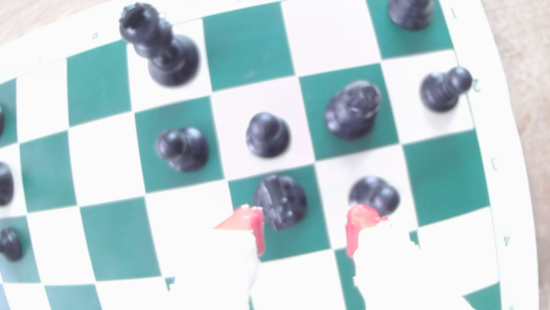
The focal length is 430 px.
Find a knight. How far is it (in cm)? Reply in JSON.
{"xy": [280, 200], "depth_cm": 14.0}
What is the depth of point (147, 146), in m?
0.175
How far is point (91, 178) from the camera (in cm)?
17.2
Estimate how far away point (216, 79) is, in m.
0.181
